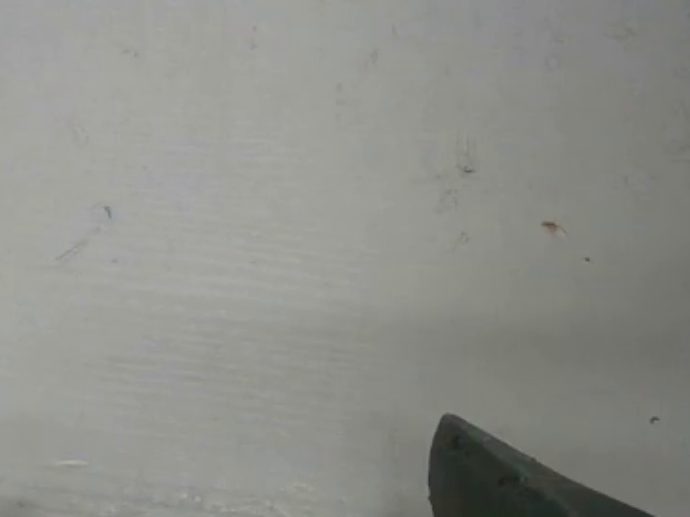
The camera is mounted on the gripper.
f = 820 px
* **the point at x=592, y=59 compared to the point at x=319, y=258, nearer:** point at x=319, y=258
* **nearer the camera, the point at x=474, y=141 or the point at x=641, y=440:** point at x=641, y=440
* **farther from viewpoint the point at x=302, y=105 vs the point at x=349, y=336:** point at x=302, y=105
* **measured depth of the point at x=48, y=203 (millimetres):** 202
